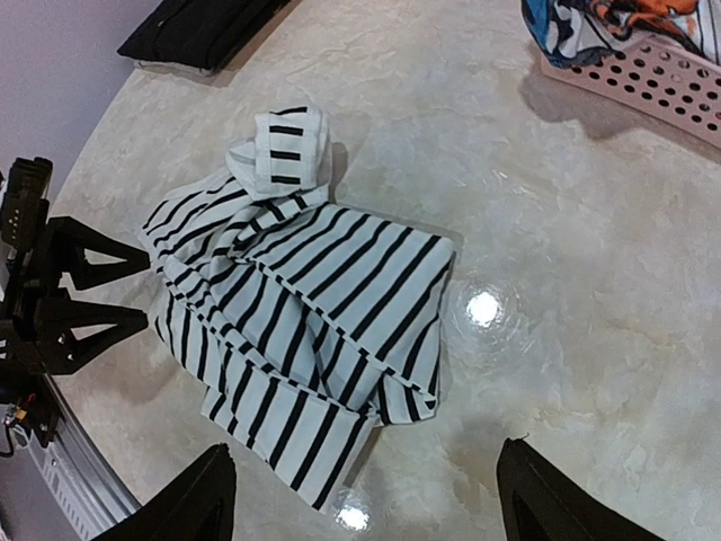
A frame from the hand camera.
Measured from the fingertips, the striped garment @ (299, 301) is 155 millimeters away.
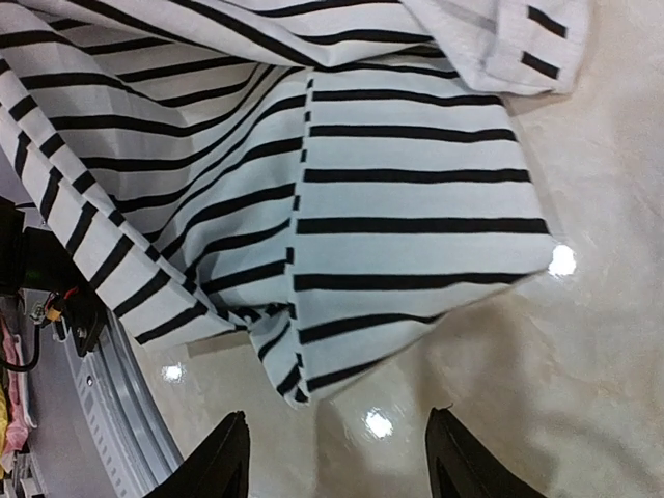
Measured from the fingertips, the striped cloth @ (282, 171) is 94 millimeters away.
